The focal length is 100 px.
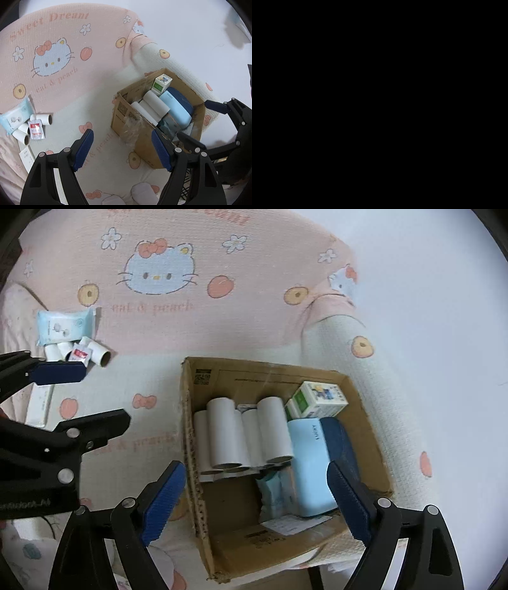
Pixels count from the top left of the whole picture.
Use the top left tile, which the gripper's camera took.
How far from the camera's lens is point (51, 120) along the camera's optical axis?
0.306 meters

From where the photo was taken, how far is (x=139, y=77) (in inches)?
21.10

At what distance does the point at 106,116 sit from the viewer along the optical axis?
1.295ft

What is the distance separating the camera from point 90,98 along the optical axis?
0.422 metres

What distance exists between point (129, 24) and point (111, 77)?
12.91 inches

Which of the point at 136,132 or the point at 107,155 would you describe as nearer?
the point at 136,132

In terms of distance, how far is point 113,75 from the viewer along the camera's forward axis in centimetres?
52.9

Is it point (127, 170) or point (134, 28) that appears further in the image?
point (134, 28)

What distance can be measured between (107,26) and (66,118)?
46.0 cm

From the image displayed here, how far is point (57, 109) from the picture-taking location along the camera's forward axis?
13.50 inches

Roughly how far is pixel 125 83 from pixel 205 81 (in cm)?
42.1

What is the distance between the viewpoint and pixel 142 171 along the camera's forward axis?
0.950 ft

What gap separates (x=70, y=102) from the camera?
1.255 ft

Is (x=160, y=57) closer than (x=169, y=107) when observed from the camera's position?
No

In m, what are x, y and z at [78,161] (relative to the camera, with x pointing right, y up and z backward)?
(-0.038, -0.047, -0.064)

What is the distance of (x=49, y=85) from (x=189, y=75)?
0.604 meters

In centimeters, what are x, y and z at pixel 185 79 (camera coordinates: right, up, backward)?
(26.8, 11.0, -35.4)
